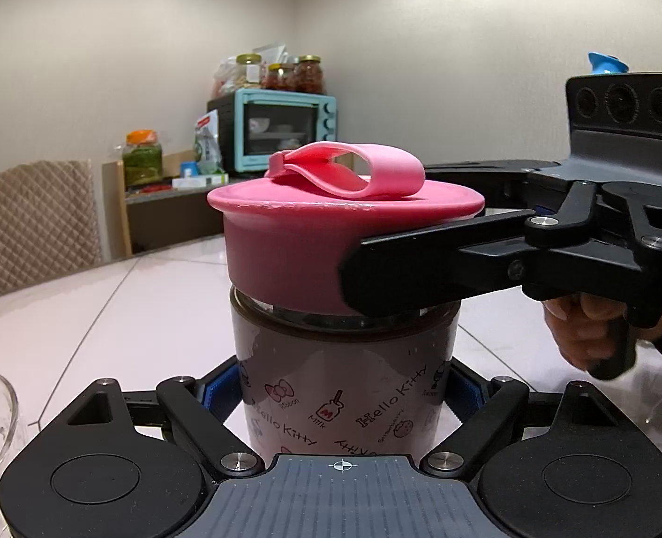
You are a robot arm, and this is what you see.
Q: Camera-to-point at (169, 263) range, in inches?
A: about 18.5 inches
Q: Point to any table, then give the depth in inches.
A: (107, 303), 13.4 inches
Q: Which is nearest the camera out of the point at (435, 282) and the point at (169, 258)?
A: the point at (435, 282)
